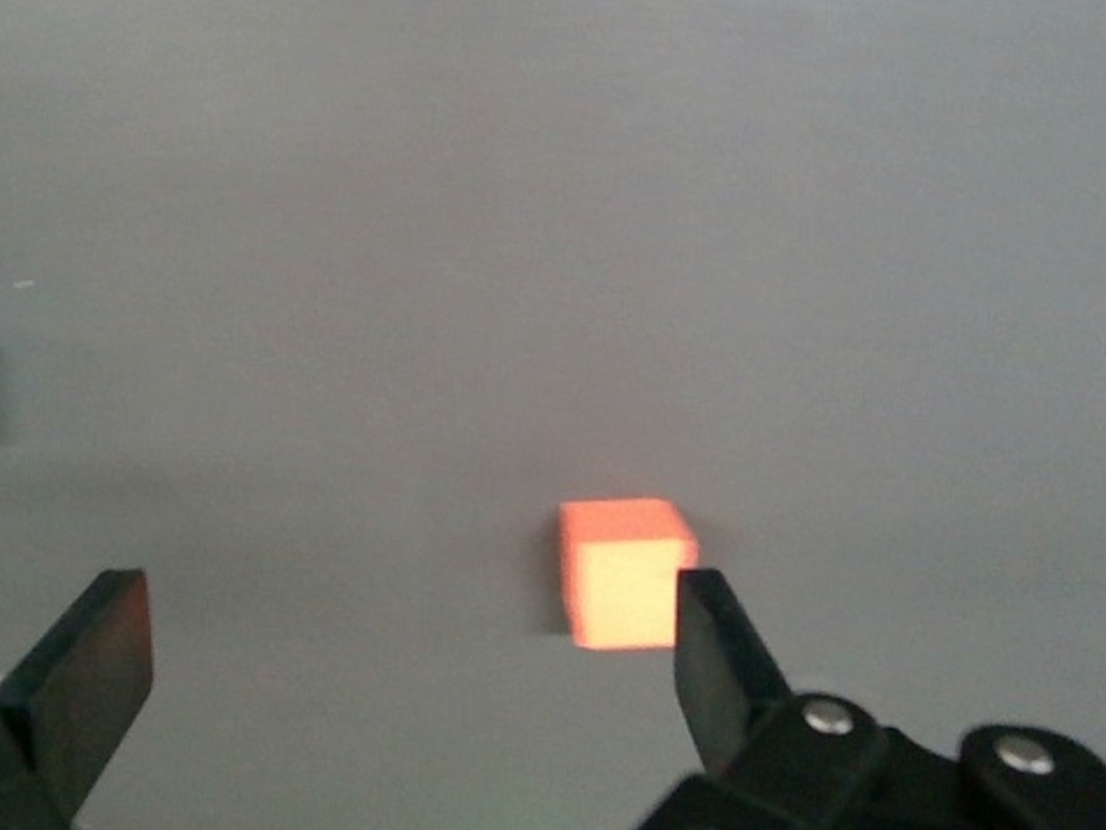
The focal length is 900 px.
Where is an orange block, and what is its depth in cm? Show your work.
Position in the image: (624, 548)
Opposite edges: (629, 499), (629, 648)
Size in the image = 648 - 499 = 149 px
Physical size: about 8.4 cm
Depth = focal length * physical size / size in the image = 900 * 8.4 / 149 = 50.7 cm
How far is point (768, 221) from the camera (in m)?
0.532
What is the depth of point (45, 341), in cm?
54.0
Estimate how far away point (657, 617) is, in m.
0.505
